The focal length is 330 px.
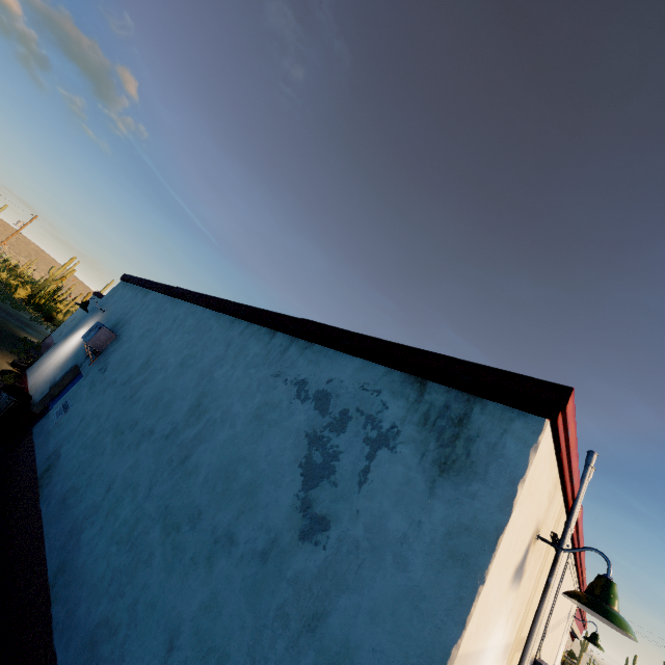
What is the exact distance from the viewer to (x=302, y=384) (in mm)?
3908

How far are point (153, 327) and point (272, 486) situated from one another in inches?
224

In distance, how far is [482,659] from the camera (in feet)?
7.83

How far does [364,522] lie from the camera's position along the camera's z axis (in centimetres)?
260

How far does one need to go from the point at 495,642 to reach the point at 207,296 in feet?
21.4

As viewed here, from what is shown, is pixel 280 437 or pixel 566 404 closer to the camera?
pixel 566 404

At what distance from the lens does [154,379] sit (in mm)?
5863

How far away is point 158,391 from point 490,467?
5110mm

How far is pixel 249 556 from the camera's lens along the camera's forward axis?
9.50 feet

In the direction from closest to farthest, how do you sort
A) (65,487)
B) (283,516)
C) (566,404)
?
1. (566,404)
2. (283,516)
3. (65,487)

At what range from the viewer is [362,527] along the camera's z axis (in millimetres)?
2584

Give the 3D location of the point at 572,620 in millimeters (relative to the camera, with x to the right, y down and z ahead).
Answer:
(6331, 7622, 8789)

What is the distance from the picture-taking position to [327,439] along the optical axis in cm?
326

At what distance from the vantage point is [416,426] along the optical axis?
113 inches

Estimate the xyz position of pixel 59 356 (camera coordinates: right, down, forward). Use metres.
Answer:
(-7.99, 0.71, 9.73)

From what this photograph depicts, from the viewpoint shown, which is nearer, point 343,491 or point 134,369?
point 343,491

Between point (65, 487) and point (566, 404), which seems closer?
point (566, 404)

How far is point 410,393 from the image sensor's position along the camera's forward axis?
10.2 ft

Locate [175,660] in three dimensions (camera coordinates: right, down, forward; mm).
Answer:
(-1258, 2621, 2658)

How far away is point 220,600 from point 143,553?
4.22 ft

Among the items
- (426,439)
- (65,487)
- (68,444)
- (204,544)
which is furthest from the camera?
(68,444)

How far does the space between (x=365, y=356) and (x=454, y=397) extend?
1062 millimetres

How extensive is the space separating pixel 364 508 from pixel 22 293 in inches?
1959
